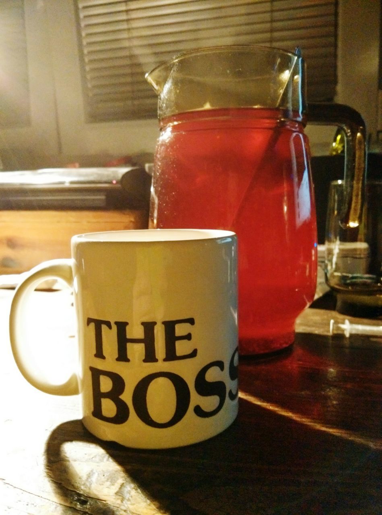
**Question:** Along whichever side is longest, how long is the mug rim at x=152, y=235? (in centimeters) Tell me briefly.
**Answer:** Roughly 9.2 cm at its longest.

**Question:** For a two-finger grasp, how wide is the glass pitcher? (in centimeters) Tell me briefly.
**Answer:** 13.9 cm wide.

**Question:** How far would I have to move to get from the glass pitcher at x=249, y=174 to the pitcher rim at x=219, y=49 in a straight line? (in centimeters) Tell me briefly.
**Answer:** About 8.0 cm.

